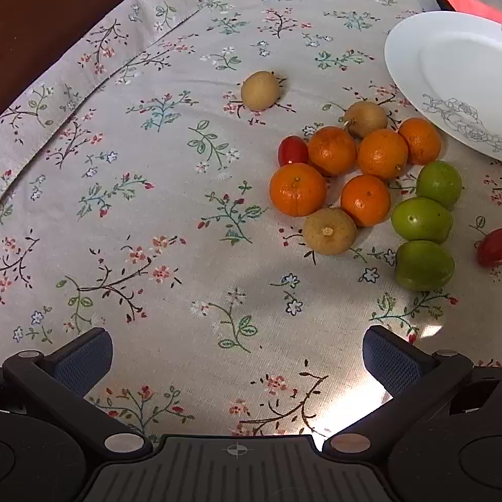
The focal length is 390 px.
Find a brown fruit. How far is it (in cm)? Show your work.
Position in the image: (328, 231)
Opposite edges: (302, 231), (356, 231)
Span in pixels = 356 - 302 = 54 px
Physical span: about 2.9 cm
Distance = focal length * physical span / span in pixels = 390 * 2.9 / 54 = 20.9 cm
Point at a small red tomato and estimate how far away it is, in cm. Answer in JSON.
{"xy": [291, 149], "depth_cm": 23.6}
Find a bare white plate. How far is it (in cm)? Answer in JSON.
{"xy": [472, 74], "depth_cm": 27.6}
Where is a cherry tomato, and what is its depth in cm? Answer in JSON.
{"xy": [501, 242], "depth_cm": 19.2}
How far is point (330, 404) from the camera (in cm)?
18.1
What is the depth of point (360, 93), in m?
0.275
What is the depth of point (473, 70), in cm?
27.8
